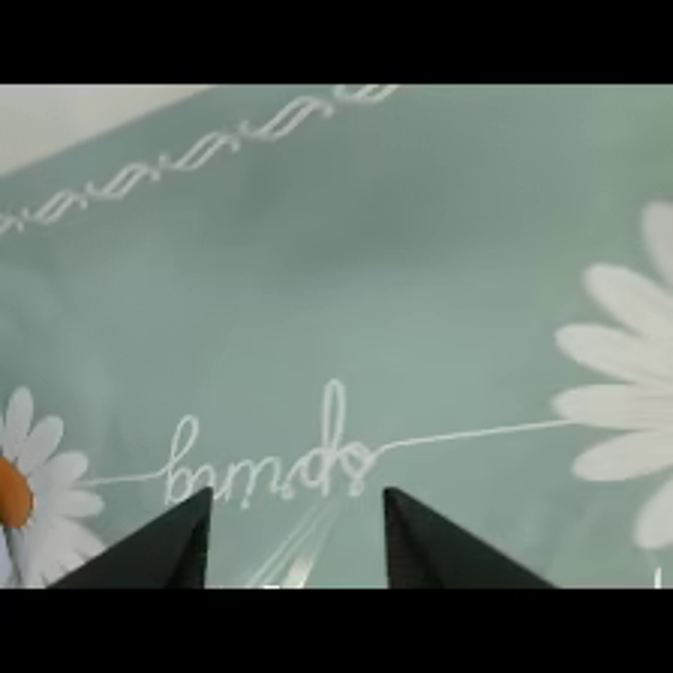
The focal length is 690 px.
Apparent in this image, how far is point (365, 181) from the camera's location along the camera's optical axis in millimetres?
229

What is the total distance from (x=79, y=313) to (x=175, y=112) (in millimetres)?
96

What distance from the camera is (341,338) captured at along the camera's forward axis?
0.819 ft

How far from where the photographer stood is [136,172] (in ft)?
0.860

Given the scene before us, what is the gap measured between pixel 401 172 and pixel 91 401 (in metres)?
0.168

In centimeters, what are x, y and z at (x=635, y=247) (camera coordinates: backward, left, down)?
(-20.4, -10.1, -3.7)

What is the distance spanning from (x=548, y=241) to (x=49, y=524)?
257 mm

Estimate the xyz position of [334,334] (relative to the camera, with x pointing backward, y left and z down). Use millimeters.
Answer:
(-250, -16, -14)

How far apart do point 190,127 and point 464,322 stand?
0.392 feet

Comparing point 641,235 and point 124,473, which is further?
point 124,473

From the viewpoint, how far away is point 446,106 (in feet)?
0.699

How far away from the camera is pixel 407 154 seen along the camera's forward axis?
0.727 ft

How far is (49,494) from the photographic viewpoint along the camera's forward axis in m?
0.331

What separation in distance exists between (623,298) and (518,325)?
3.1 cm

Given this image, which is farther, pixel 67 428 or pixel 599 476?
pixel 67 428

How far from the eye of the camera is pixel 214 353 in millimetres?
273

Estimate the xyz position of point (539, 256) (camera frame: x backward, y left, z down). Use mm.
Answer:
(-215, -77, -37)

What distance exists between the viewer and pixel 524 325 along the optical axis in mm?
223

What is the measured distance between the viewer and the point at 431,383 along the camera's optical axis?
241mm

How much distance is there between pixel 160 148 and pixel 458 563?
0.186 m

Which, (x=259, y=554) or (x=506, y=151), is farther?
(x=259, y=554)
